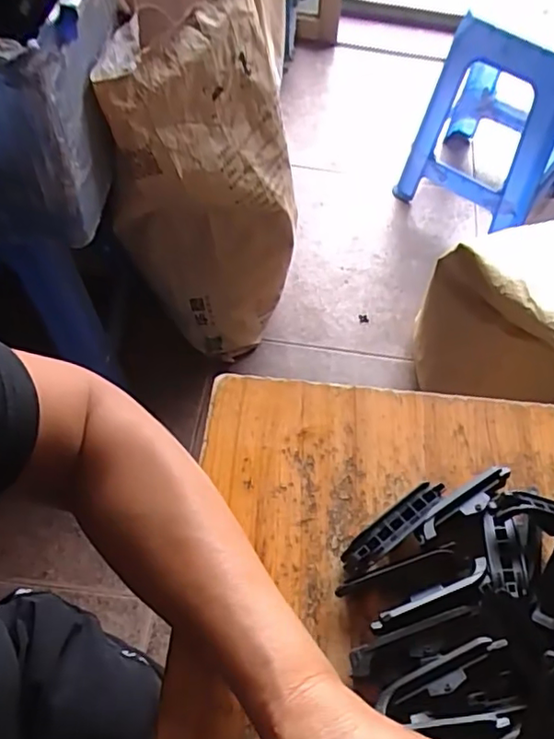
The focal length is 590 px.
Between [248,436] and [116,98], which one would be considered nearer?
[248,436]

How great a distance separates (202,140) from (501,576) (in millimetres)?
808

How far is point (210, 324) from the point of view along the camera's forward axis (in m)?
1.244

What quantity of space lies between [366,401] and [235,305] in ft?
2.772

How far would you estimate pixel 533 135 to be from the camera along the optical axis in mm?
1445

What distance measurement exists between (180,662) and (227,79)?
33.74 inches

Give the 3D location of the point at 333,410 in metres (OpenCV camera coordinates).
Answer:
(0.038, 0.028, 0.383)

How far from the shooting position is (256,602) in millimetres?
243

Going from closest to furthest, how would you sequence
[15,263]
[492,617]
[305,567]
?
[492,617], [305,567], [15,263]

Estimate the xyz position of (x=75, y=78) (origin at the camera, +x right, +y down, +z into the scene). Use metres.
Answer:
(-0.235, -0.335, 0.762)

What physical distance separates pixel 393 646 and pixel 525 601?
7.5 centimetres

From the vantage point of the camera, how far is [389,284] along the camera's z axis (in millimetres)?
1488

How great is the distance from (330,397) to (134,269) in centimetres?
84.4

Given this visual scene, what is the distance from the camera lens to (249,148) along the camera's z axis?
3.282ft

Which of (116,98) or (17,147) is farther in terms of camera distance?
(116,98)

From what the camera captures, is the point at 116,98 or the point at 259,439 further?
the point at 116,98

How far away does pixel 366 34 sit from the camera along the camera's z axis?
191.1 cm

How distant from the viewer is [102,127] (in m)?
0.840

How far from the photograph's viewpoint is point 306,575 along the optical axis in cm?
31.7

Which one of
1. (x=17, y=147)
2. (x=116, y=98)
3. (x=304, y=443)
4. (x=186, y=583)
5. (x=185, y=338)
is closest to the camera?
(x=186, y=583)

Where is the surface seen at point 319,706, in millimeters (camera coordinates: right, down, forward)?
(16, 127, 206)

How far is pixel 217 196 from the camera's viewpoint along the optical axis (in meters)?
1.014

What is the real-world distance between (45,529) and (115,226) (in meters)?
0.554
